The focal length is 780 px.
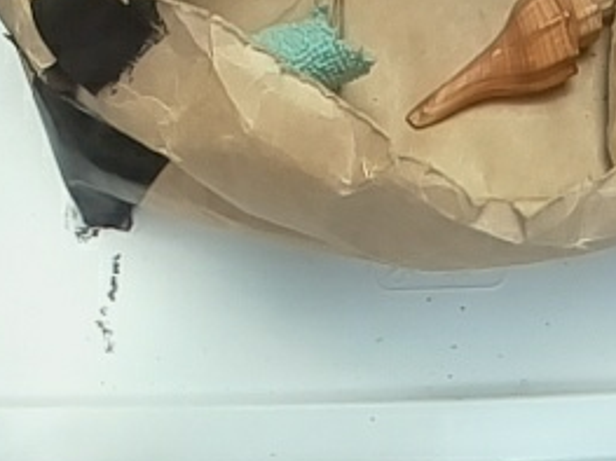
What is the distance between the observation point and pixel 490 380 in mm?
274

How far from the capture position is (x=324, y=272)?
28.3 cm

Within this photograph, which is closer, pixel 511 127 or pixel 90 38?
pixel 90 38

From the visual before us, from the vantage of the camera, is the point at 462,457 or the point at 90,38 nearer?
the point at 90,38

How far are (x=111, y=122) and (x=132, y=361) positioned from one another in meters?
0.12

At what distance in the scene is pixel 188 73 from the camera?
6.71 inches

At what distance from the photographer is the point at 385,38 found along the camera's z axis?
11.57 inches

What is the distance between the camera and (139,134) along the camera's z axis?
183mm

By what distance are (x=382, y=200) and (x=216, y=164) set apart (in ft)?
0.13

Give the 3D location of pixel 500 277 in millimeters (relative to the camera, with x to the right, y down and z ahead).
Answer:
(69, 17, 278)

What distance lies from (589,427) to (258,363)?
0.398ft

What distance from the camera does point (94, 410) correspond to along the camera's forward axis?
0.927 feet

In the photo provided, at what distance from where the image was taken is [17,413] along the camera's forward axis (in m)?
0.28

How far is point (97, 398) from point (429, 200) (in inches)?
6.83

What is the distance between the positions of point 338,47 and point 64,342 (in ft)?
0.48

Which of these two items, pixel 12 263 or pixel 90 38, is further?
pixel 12 263

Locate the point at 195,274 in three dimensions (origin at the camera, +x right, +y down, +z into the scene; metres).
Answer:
(-0.041, 0.016, 0.286)

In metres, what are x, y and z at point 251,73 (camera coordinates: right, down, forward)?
(-0.012, -0.033, 0.166)

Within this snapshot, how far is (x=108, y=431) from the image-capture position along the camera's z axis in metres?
0.28

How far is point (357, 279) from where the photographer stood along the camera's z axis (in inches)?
11.09

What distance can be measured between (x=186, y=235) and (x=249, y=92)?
13.0 centimetres
